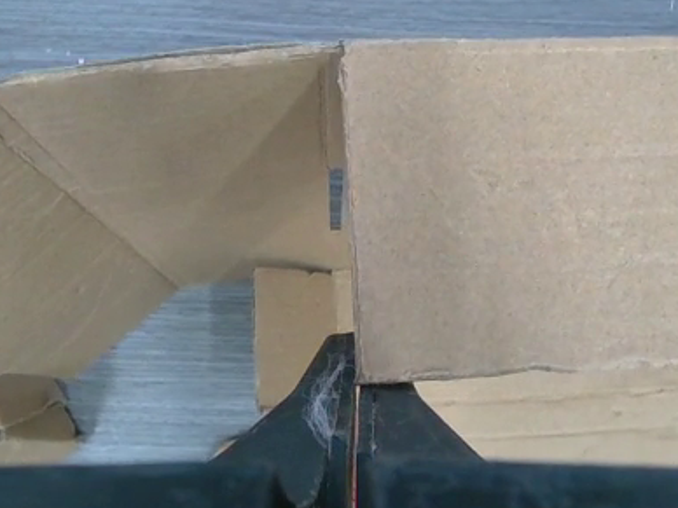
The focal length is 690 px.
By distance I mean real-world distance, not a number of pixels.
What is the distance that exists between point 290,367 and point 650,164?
0.165 meters

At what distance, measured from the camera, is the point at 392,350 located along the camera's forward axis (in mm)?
107

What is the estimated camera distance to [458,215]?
11.2cm

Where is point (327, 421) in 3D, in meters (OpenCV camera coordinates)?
(-0.002, 0.024, 0.097)

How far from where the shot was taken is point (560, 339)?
0.107m

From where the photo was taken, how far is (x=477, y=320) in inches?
4.26

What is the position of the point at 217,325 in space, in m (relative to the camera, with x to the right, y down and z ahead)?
(-0.051, 0.031, 0.292)

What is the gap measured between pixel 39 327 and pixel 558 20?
0.813 feet

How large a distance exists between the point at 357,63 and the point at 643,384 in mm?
234

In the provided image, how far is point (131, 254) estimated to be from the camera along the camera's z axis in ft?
0.719

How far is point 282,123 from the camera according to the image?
143 millimetres

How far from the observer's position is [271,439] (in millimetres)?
91

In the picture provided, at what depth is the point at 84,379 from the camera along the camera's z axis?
29.0 cm

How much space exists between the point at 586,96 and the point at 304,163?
70 millimetres

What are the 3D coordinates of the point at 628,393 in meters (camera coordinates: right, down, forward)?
(0.125, 0.061, 0.291)

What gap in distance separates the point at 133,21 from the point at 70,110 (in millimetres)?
192

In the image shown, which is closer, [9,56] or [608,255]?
[608,255]

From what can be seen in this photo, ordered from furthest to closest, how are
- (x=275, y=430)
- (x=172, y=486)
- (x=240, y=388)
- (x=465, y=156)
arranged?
(x=240, y=388) > (x=465, y=156) > (x=275, y=430) > (x=172, y=486)

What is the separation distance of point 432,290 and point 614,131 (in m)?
0.042

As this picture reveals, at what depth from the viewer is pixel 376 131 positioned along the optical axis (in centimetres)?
11.5

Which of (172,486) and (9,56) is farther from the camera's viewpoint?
(9,56)

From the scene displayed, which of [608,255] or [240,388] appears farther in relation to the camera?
[240,388]

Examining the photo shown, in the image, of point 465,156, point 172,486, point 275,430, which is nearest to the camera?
point 172,486
